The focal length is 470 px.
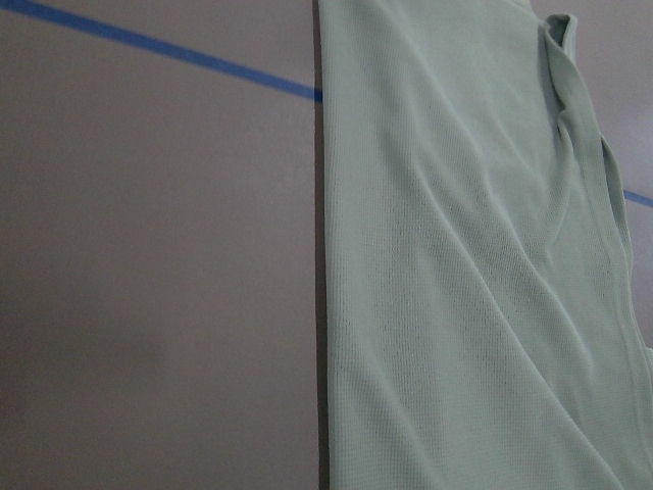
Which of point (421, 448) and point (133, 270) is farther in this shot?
point (421, 448)

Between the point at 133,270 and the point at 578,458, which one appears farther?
the point at 578,458

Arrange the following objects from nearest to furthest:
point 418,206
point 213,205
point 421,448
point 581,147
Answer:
point 213,205 → point 421,448 → point 418,206 → point 581,147

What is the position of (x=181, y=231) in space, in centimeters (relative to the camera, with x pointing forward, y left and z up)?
(25.6, 7.9, 0.9)

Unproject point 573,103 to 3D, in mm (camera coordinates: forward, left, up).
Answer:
(467, -243, 142)

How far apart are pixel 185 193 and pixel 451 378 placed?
0.206 m

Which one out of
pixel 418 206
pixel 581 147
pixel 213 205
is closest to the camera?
pixel 213 205

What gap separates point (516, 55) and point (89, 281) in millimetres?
424

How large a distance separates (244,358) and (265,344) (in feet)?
0.047

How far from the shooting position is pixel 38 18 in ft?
0.810

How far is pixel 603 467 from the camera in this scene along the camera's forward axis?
0.369 m

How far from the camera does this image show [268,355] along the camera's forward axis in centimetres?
26.3

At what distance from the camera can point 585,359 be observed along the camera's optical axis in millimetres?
390

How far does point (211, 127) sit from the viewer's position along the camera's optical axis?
280 mm

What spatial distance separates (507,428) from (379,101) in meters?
0.249

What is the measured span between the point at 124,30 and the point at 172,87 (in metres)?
0.040

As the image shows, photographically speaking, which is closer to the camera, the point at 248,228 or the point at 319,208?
the point at 248,228

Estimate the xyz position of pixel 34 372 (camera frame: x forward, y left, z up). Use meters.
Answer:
(0.208, 0.129, -0.055)

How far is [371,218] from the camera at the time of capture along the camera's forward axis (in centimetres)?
31.8

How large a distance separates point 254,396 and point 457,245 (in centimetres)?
17.7

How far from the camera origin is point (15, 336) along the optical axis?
0.209m

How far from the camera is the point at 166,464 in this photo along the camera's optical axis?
22.5cm

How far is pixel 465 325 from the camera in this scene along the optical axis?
0.330m
